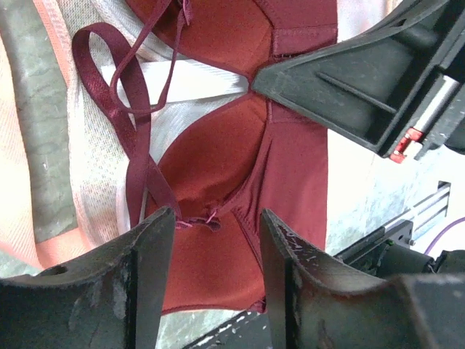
[request] Imagine arms parked at each side of the frame. Which arm, left or right, would need to stretch more to reach the pink strap at (6, 210)?
A) right
B) left
[reply] A
[request] Which of the pink strap at (6, 210) or the bra at (243, 165) could be slid right, as the camera sees it, without getting any closer to the other?
A) the bra
B) the pink strap
[reply] A
